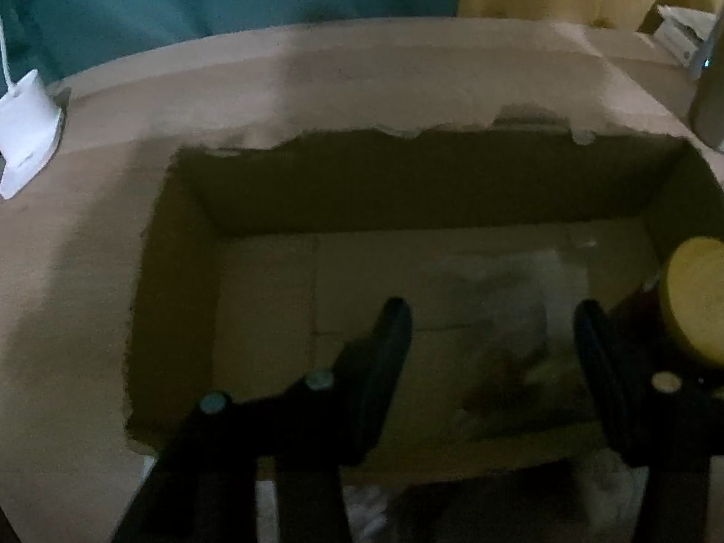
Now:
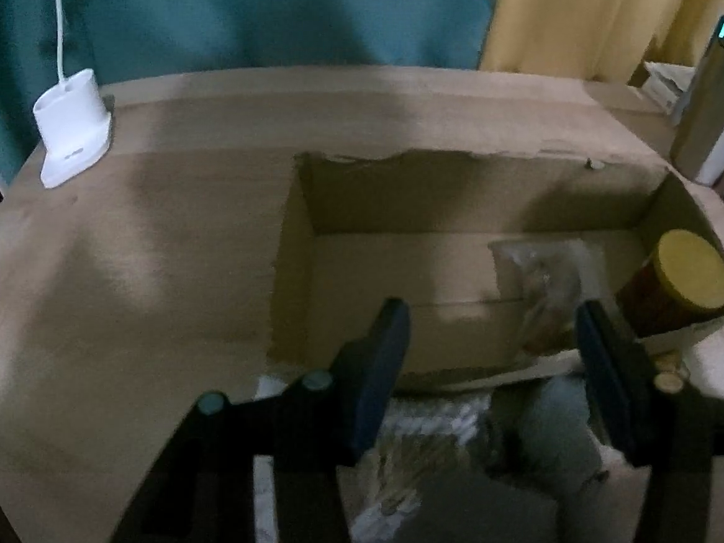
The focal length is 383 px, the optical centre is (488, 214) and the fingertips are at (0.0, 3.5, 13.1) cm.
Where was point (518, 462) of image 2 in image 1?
out of view
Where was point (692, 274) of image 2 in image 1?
[713, 305]
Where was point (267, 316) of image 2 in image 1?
[125, 364]
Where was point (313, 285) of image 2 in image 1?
[220, 302]
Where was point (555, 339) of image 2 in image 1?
[507, 397]
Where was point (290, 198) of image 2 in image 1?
[160, 206]
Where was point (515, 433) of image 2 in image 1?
out of view
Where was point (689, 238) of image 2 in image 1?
[710, 251]
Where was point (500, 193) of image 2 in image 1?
[448, 179]
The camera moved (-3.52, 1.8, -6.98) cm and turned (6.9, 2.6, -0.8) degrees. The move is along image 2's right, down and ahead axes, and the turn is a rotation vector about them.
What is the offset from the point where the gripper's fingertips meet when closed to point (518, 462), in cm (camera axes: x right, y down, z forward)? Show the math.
In image 1: out of view, so can't triangulate
Estimated depth ≈ 14.0 cm
Right of the camera ≈ 1.3 cm
Down from the camera ≈ 10.8 cm
Offset = (right, down, depth) - fingertips = (1.3, 10.8, 14.0) - (0.0, 3.5, 13.1) = (1.3, 7.3, 0.9) cm
If I closed now, would that point be between the fingertips? no
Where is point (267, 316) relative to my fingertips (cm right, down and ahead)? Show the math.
In image 1: (125, 364)
Lens distortion: too large to triangulate
Estimated depth ≈ 13.1 cm
Right of the camera ≈ -8.9 cm
Down from the camera ≈ 4.1 cm
Offset = (right, down, depth) - fingertips = (-8.9, 4.1, 13.1) - (0.0, 3.5, 13.1) = (-8.9, 0.6, 0.0) cm
If I closed now, would that point be between the fingertips? no
